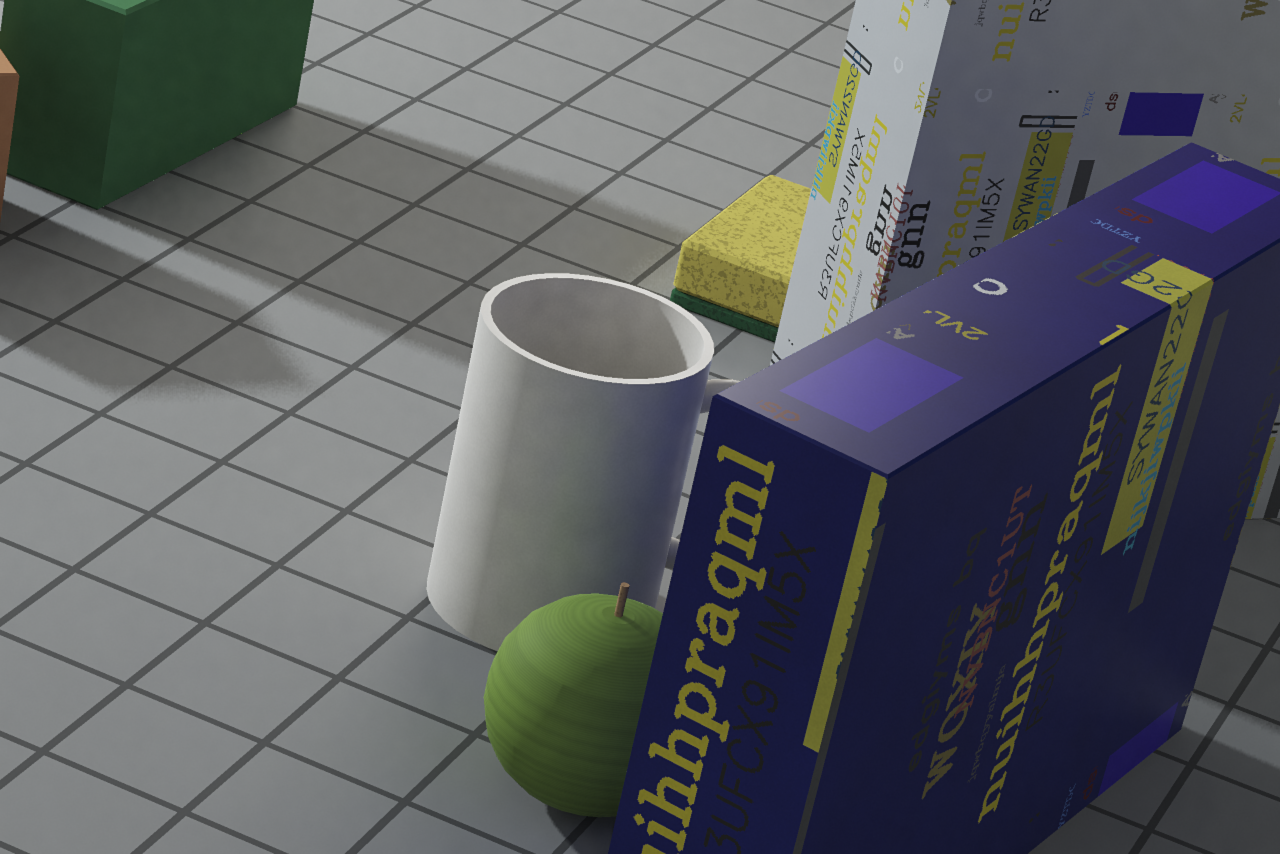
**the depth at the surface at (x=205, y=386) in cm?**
~130.8 cm

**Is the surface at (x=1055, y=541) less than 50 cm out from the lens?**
no

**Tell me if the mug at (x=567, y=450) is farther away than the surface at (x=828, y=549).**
yes

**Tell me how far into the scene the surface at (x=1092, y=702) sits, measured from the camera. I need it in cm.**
~113.7 cm

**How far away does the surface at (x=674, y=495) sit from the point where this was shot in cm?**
~118.6 cm

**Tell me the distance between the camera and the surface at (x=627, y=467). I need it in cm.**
~116.2 cm

